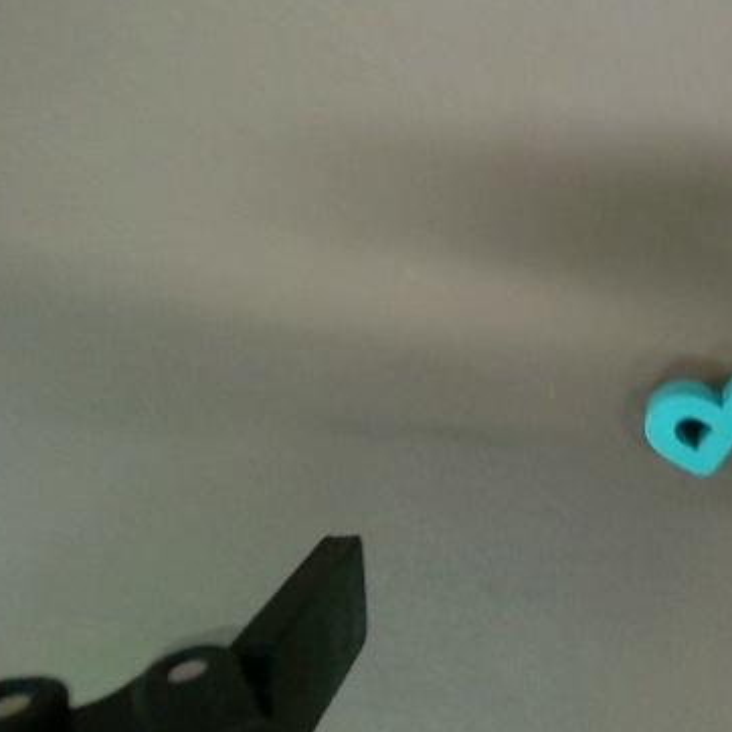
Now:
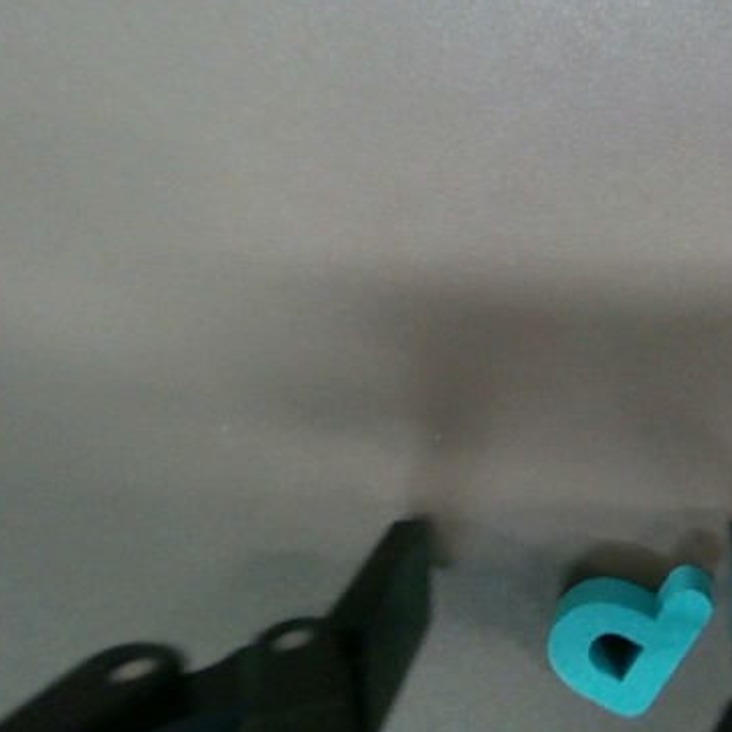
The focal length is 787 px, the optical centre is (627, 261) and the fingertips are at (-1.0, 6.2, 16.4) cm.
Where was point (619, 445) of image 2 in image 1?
[695, 284]
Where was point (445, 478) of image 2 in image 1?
[564, 304]
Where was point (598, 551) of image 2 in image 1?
[680, 359]
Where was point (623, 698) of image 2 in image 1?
[698, 463]
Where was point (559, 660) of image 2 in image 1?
[652, 435]
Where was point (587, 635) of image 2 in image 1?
[672, 419]
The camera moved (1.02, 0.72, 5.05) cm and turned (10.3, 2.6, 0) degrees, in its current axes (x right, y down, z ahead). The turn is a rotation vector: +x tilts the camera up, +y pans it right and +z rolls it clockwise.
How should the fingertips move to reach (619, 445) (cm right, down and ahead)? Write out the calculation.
Same point in image 1: (695, 284)
Lens distortion: small
Corrected for the turn = (695, 284) rotated by (-10.3, -2.6, 0) degrees = (660, 428)
Disparity in x = 660 - 619 = 41 px
Pixels from centre = 660 - 627 = 33 px
Depth = (focal length * move right - pixels from centre * move ahead) / disparity = (787 * 1.02 - 33 * 5.05) / 41 = (802.74 - 166.65) / 41 = 636.09 / 41 = 15.5 cm
Right of the camera = (x - centre x) * depth / focal length = (619 - 627) * 15.5 / 787 = -0.2 cm
Down from the camera = (y - centre y) * depth / focal length = (445 - 261) * 15.5 / 787 = 3.6 cm
Offset = (right, down, depth) - fingertips = (-0.2, 3.6, 15.5) - (-1.0, 6.2, 16.4) = (0.8, -2.6, -0.9) cm
If I closed now, would that point be between the fingertips? no
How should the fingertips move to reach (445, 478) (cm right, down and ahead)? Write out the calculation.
Same point in image 1: (564, 304)
Lens distortion: small
Corrected for the turn = (564, 304) rotated by (-10.3, -2.6, 0) degrees = (526, 449)
Disparity in x = 526 - 445 = 81 px
Pixels from centre = 526 - 627 = -101 px
Depth = (focal length * move right - pixels from centre * move ahead) / disparity = (787 * 1.02 - (-101) * 5.05) / 81 = (802.74 - (-510.05)) / 81 = 1312.79 / 81 = 16.2 cm
Right of the camera = (x - centre x) * depth / focal length = (445 - 627) * 16.2 / 787 = -3.7 cm
Down from the camera = (y - centre y) * depth / focal length = (478 - 261) * 16.2 / 787 = 4.5 cm
Offset = (right, down, depth) - fingertips = (-3.7, 4.5, 16.2) - (-1.0, 6.2, 16.4) = (-2.7, -1.7, -0.2) cm
If I closed now, would that point be between the fingertips? no
